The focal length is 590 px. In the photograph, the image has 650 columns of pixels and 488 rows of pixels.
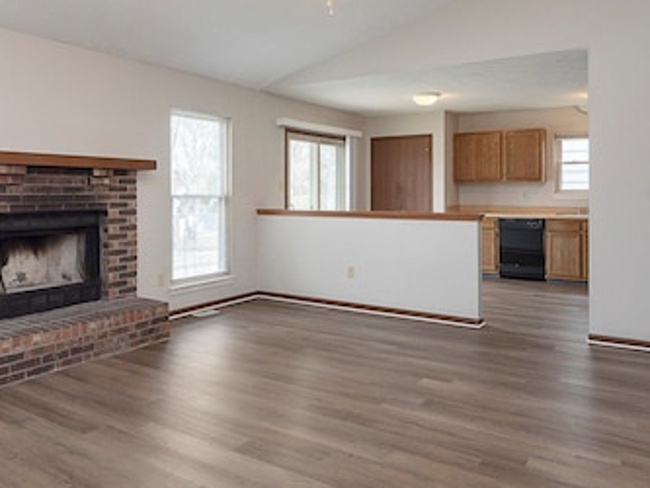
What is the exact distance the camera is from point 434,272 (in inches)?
213

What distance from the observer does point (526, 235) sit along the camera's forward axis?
7.45 m

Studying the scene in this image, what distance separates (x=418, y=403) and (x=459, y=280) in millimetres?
2060

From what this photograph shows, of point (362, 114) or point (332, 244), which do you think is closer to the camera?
point (332, 244)

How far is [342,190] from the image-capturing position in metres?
8.31

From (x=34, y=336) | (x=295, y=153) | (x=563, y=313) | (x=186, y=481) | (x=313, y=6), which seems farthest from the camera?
(x=295, y=153)

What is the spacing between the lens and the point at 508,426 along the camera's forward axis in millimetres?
3077

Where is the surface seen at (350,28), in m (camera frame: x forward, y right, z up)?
(5.10, 0.23, 1.95)

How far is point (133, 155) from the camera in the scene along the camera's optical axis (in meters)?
4.93

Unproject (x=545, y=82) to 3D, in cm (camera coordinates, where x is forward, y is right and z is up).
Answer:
(588, 224, 165)

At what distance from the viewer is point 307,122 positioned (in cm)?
709

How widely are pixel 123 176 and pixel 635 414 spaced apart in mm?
3930

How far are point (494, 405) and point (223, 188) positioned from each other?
3598 mm

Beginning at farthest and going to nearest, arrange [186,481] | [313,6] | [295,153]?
[295,153] → [313,6] → [186,481]

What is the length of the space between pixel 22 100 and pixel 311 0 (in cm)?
230

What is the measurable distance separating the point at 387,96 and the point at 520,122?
2.33 m

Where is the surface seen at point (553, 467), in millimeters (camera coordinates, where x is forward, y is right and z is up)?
(2661, 968, -934)

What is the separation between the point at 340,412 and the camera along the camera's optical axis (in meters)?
3.24

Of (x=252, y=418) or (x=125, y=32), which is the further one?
(x=125, y=32)

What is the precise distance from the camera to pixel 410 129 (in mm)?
8241

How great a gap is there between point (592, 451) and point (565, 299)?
373cm

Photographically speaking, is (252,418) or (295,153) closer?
(252,418)

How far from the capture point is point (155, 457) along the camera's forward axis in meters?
2.71
